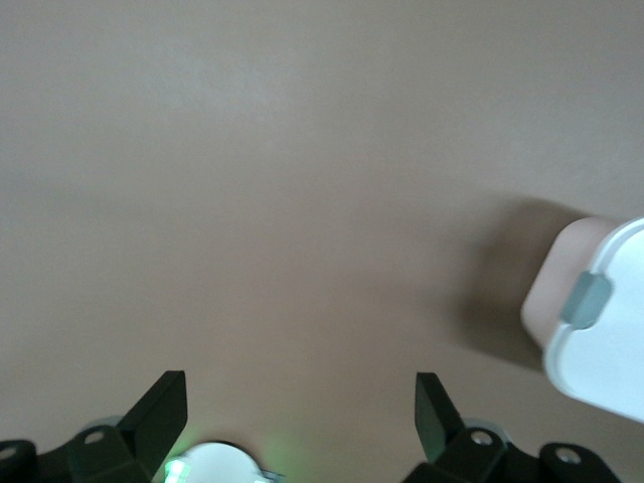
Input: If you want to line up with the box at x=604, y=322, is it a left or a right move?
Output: Right.
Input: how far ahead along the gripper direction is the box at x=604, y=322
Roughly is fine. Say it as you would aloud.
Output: Twenty-eight centimetres.
